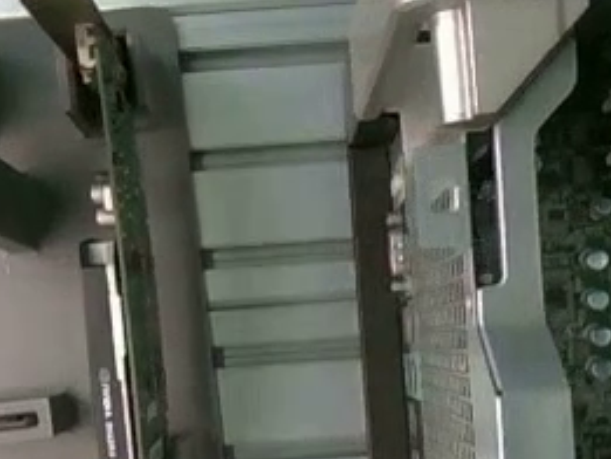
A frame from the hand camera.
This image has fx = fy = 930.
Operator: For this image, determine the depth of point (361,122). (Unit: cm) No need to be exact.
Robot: From the viewpoint of this photo, point (361,122) is 33 cm away.
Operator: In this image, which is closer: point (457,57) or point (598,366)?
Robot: Between point (457,57) and point (598,366), the one that comes first in depth is point (457,57).
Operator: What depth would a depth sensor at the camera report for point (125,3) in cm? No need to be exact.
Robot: The estimated depth of point (125,3) from the camera is 39 cm.
